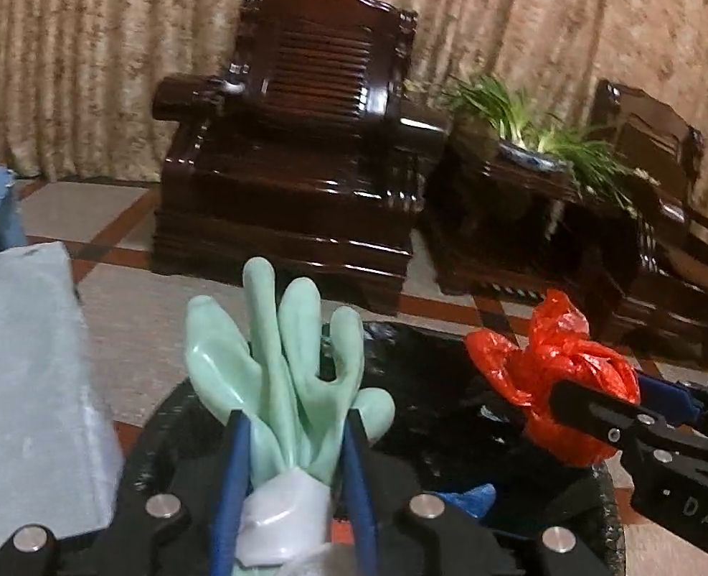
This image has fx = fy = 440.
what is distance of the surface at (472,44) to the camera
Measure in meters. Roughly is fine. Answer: I'd estimate 1.6 meters.
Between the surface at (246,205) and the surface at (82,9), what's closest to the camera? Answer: That would be the surface at (246,205).
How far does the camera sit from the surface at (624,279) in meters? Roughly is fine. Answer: 1.4 meters from the camera.
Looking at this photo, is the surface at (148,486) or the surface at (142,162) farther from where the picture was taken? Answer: The farther one is the surface at (142,162).
